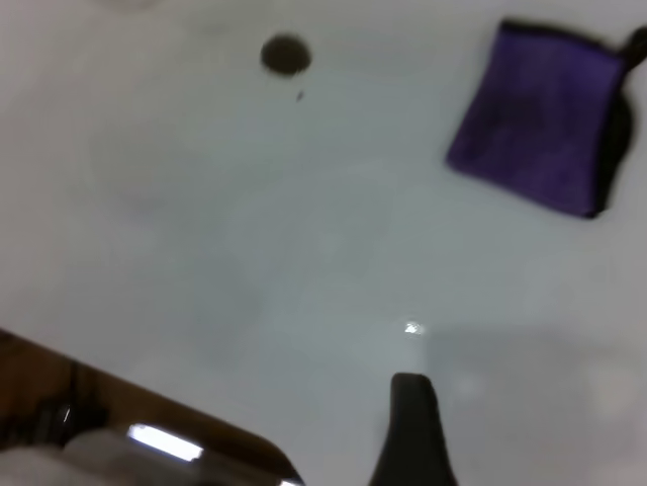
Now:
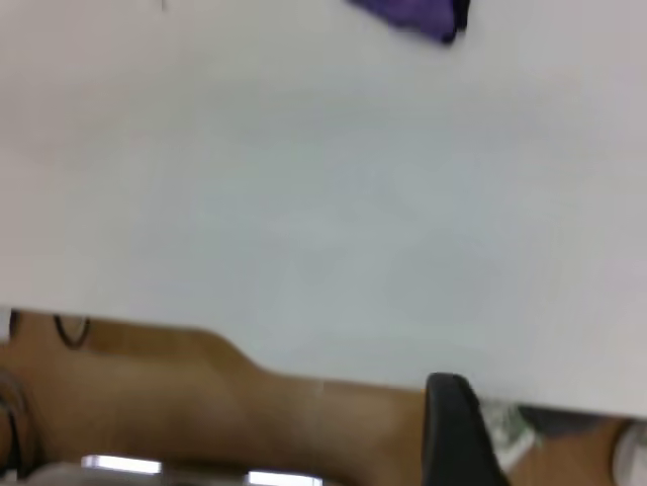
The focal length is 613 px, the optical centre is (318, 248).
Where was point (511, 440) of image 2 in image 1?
out of view
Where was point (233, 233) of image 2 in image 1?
[311, 349]
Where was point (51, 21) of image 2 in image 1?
[177, 80]
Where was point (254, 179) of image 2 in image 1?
[345, 298]
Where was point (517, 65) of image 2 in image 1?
out of view
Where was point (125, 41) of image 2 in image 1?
[247, 118]
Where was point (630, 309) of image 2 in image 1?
out of view
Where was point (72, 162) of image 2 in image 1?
[168, 233]
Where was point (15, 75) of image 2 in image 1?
[131, 128]
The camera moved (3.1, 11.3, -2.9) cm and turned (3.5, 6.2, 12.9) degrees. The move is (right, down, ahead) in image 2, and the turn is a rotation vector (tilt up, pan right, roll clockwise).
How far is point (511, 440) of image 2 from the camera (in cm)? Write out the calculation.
Same point in image 1: out of view, so can't triangulate
Estimated depth ≈ 42.8 cm
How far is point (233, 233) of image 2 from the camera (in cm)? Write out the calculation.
Same point in image 1: (311, 349)
Lens distortion: small
Without the rotation = (311, 349) rotated by (-3.5, -6.2, -12.9) degrees = (272, 395)
Disparity in y = 395 - 233 = 162 px
Pixels from centre = 395 - 248 = 147 px
Depth = (focal length · move down - pixels from centre · move ahead) / disparity = (613 · 11.3 - 147 · (-2.9)) / 162 = (6926.9 - (-426.3)) / 162 = 7353.2 / 162 = 45.4 cm
